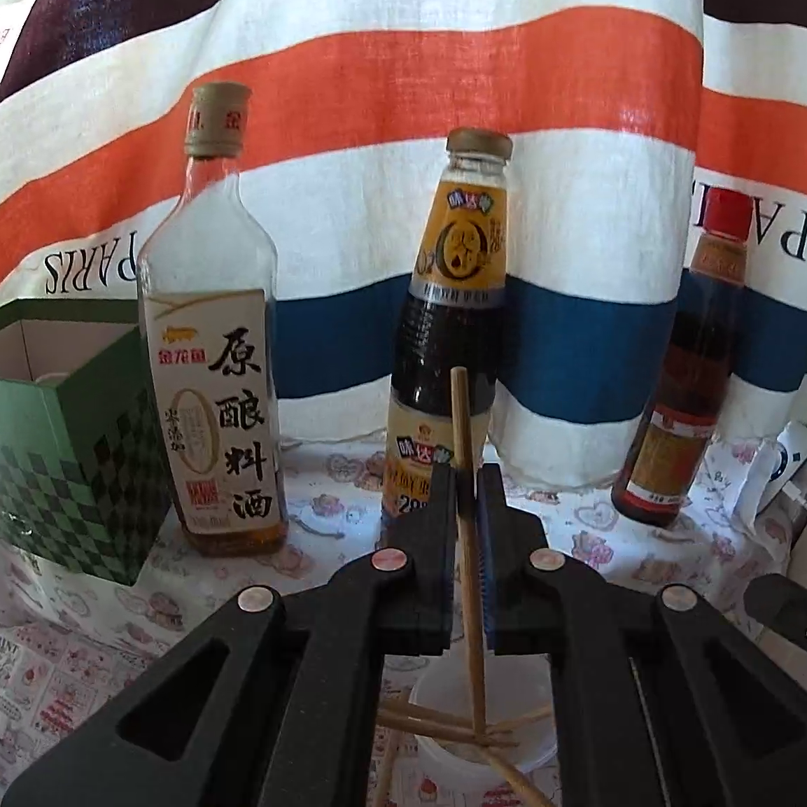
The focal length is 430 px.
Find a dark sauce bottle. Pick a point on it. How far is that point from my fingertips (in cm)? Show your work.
Where the fingertips would meet: at (458, 476), depth ≈ 13.1 cm
Dark sauce bottle: at (451, 346), depth ≈ 21.7 cm
Ahead = object depth − fingertip depth = 21.7 − 13.1 = 8.6 cm
Right of the fingertips ≈ -0.3 cm
Down from the fingertips ≈ -4.4 cm
Total distance = √(ahead² + right² + down²) = √(8.6² + (-0.3)² + (-4.4)²) = 9.7 cm
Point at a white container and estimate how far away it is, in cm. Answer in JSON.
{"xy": [516, 688], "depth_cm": 21.6}
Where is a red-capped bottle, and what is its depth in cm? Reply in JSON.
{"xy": [693, 374], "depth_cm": 26.9}
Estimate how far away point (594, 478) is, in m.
0.230
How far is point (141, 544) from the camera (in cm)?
18.9
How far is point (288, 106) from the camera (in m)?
0.177
